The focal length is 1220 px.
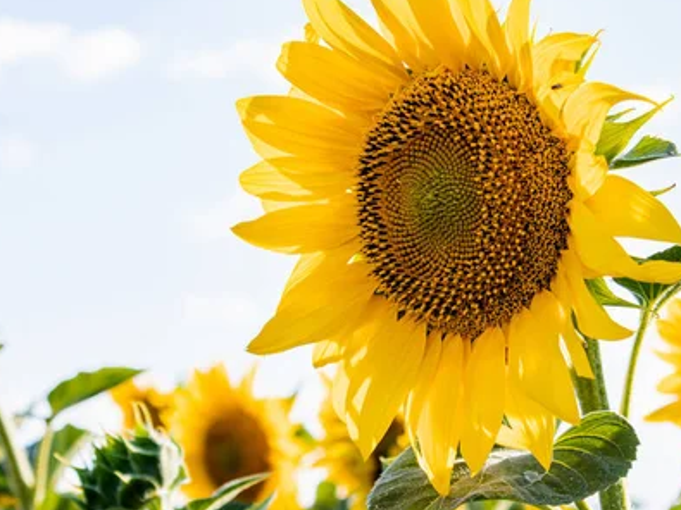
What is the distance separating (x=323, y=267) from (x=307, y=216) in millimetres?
106

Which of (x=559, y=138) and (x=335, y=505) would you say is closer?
(x=559, y=138)

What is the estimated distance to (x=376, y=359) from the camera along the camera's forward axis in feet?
7.49

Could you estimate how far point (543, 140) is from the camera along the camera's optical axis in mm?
2086

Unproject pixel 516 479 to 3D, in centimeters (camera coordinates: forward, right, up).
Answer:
(188, 27, -35)

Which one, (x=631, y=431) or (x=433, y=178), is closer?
(x=631, y=431)

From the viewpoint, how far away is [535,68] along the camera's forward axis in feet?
6.50

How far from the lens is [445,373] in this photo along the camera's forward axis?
7.31 feet

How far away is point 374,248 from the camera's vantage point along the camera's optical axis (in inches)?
93.6

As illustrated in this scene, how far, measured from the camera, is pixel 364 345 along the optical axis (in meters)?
2.33

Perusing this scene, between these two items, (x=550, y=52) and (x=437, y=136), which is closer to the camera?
(x=550, y=52)

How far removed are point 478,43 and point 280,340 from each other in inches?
25.0

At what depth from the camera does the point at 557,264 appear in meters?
2.06

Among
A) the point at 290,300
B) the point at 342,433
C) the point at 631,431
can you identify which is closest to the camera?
the point at 631,431

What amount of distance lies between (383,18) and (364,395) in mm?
683

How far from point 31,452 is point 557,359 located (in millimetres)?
2643

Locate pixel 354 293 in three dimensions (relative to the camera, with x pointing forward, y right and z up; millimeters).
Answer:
(2362, 27, -75)

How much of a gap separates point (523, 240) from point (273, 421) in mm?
2948

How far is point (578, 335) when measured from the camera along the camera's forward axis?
76.5 inches

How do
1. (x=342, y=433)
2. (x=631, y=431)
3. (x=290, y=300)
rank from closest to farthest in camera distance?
(x=631, y=431)
(x=290, y=300)
(x=342, y=433)

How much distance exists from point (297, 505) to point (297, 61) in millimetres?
2882

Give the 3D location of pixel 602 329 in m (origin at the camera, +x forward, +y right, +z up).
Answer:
(1.83, 0.39, -0.11)

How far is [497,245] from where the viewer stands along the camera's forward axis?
2.16 meters
